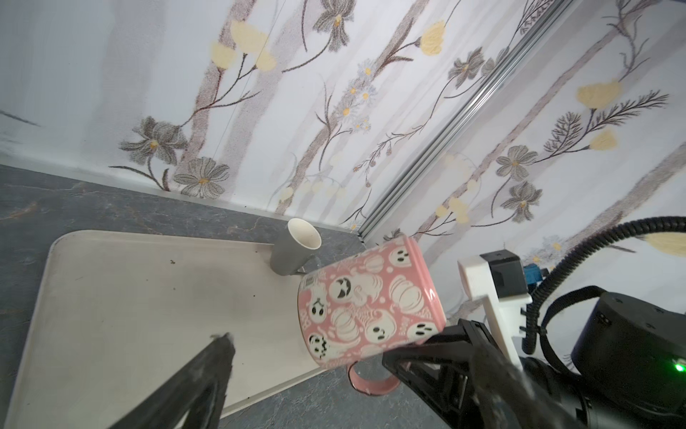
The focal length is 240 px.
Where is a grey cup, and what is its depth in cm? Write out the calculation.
Location: (297, 245)
Edges: (279, 274), (310, 224)
Size in pixels = √((310 - 279)² + (274 - 224)²) = 59 px
Physical size ≈ 12.1 cm
Depth = focal length × physical size / size in pixels = 240 × 12.1 / 59 = 49.2 cm
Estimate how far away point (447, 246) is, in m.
0.768
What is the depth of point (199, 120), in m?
0.461
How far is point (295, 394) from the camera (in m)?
0.372
